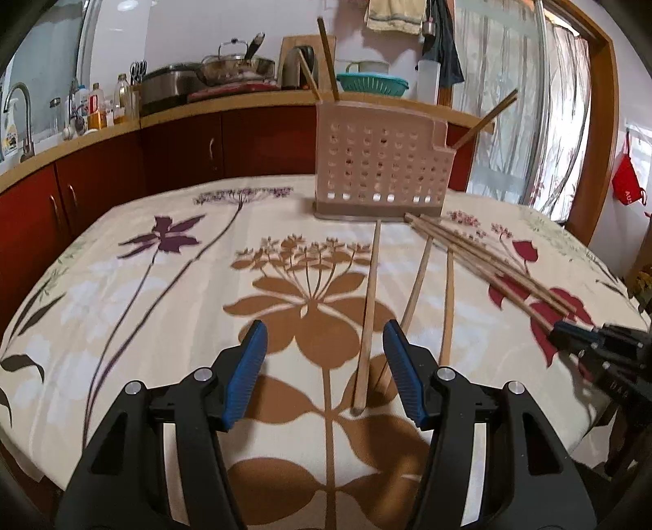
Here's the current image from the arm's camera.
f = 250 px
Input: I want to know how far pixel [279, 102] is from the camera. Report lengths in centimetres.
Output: Roughly 54.7 centimetres.
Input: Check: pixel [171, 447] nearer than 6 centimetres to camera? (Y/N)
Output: N.
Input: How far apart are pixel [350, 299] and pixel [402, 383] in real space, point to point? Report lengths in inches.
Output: Around 4.4 inches.
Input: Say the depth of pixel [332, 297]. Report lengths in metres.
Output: Roughly 0.194 metres from the viewpoint.
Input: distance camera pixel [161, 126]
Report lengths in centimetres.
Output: Roughly 60.3 centimetres.
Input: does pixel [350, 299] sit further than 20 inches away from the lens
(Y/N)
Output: N.
